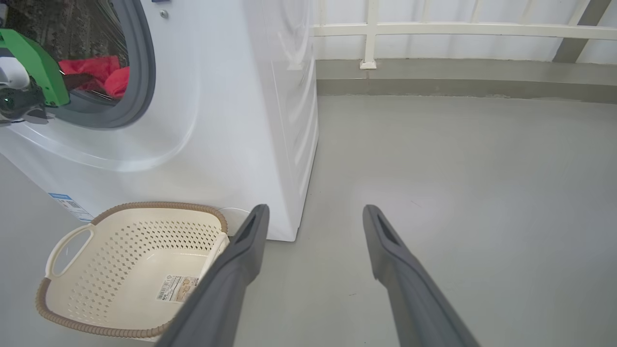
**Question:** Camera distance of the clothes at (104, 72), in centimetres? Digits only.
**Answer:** 35.6

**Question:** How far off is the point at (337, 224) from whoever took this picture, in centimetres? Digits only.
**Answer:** 53.3

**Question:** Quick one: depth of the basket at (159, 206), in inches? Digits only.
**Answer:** 17.8

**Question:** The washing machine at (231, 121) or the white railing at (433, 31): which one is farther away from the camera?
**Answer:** white railing

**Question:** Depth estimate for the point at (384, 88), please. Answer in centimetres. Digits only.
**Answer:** 91.1

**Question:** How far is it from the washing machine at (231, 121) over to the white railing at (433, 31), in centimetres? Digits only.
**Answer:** 90.9

